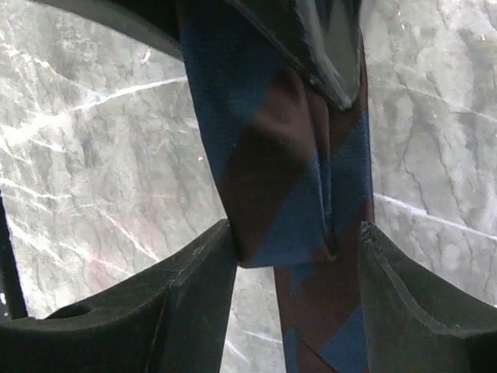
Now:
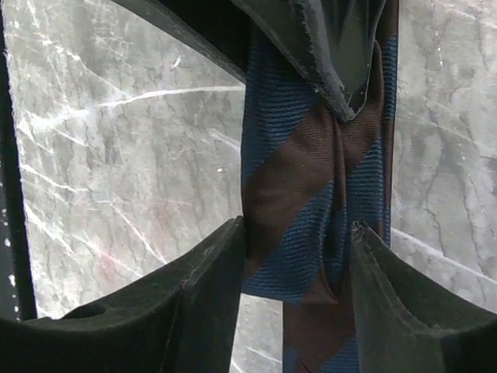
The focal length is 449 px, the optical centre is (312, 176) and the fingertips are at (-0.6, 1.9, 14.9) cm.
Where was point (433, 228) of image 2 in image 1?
[414, 188]
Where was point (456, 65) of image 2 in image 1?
[417, 27]
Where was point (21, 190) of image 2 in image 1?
[2, 205]
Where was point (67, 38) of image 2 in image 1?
[34, 46]
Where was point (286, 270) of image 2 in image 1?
[279, 253]
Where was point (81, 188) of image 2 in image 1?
[64, 195]
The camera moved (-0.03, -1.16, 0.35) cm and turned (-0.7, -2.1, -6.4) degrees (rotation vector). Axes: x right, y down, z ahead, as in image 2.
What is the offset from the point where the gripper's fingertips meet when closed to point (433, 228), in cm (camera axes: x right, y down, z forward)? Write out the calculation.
Match in image 1: (414, 188)
Lens distortion: small
Corrected for the turn = (414, 188) rotated by (0.7, 2.1, 6.4) degrees = (430, 195)
Disparity in y = 195 - 228 = -33 px
Pixels from centre = 195 - 176 = 19 px
Depth = (focal length * move down - pixels from centre * move ahead) / disparity = (449 * (-1.16) - 19 * 0.35) / (-33) = (-520.84 - 6.65) / (-33) = -527.49 / (-33) = 16.0 cm
Right of the camera = (x - centre x) * depth / focal length = (433 - 312) * 16.0 / 449 = 4.3 cm
Down from the camera = (y - centre y) * depth / focal length = (228 - 176) * 16.0 / 449 = 1.9 cm
From the fingertips = (right, down, depth) - fingertips = (4.3, 1.9, 16.0) - (-0.6, 1.9, 14.9) = (4.9, 0.0, 1.1) cm
Between the fingers? maybe
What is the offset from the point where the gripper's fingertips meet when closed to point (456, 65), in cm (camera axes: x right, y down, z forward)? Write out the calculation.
Match in image 1: (417, 27)
Lens distortion: small
Corrected for the turn = (417, 27) rotated by (0.7, 2.1, 6.4) degrees = (452, 33)
Disparity in y = 33 - 65 = -32 px
Pixels from centre = 33 - 176 = -143 px
Depth = (focal length * move down - pixels from centre * move ahead) / disparity = (449 * (-1.16) - (-143) * 0.35) / (-32) = (-520.84 - (-50.05)) / (-32) = -470.79 / (-32) = 14.7 cm
Right of the camera = (x - centre x) * depth / focal length = (456 - 312) * 14.7 / 449 = 4.7 cm
Down from the camera = (y - centre y) * depth / focal length = (65 - 176) * 14.7 / 449 = -3.6 cm
From the fingertips = (right, down, depth) - fingertips = (4.7, -3.6, 14.7) - (-0.6, 1.9, 14.9) = (5.3, -5.5, -0.2) cm
Between the fingers? no
